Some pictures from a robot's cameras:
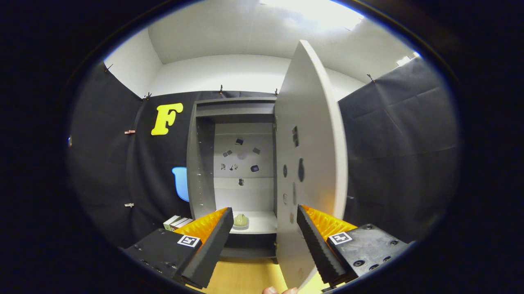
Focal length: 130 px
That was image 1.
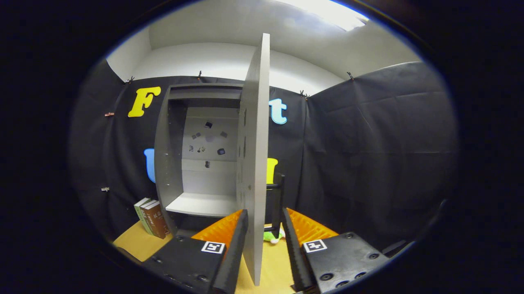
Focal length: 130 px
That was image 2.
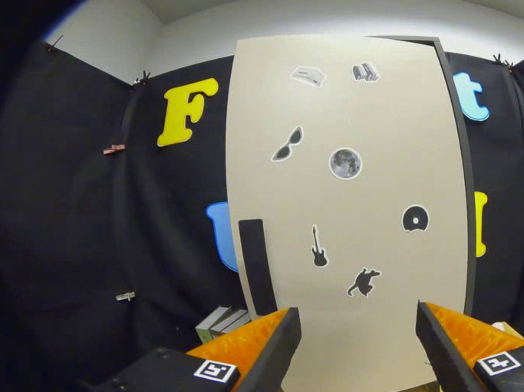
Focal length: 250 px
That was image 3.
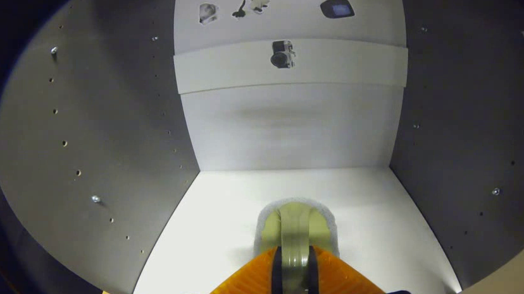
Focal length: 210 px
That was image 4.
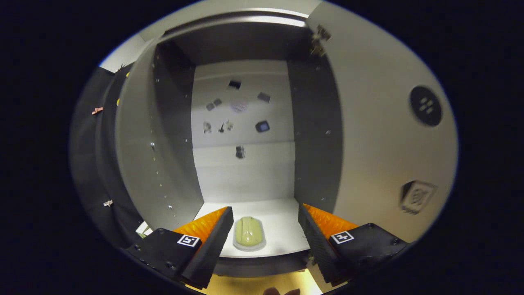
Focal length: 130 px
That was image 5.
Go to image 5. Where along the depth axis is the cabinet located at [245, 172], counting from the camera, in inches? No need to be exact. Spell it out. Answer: eighteen inches
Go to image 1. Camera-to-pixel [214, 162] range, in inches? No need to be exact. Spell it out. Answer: thirty inches
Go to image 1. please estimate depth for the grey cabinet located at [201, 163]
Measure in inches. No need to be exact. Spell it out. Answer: twenty-two inches
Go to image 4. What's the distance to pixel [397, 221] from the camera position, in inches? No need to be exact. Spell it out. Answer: eight inches
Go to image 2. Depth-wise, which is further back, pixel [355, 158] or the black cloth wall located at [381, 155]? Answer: pixel [355, 158]
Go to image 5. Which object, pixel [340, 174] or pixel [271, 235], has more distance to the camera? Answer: pixel [271, 235]
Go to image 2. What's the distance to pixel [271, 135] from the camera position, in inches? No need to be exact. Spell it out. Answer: forty-six inches
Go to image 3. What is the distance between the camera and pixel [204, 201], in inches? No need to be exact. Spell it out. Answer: thirty-six inches
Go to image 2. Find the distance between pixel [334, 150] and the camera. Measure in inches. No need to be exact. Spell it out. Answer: thirty-seven inches
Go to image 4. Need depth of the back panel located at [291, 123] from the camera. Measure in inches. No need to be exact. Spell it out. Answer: twelve inches
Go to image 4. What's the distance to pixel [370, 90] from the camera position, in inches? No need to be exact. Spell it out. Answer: eleven inches
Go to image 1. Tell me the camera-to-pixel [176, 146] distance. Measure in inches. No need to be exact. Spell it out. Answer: thirty-two inches
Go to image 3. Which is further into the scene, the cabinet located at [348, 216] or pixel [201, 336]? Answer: pixel [201, 336]
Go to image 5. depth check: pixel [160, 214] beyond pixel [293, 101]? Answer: no
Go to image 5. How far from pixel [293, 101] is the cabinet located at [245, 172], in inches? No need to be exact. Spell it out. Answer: thirteen inches
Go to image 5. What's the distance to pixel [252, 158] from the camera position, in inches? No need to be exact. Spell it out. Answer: eighteen inches
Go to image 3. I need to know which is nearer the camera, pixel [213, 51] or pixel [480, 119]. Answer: pixel [480, 119]
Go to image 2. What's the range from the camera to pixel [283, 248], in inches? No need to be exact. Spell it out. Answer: twenty-three inches
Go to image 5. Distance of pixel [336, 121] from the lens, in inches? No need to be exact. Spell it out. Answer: eight inches
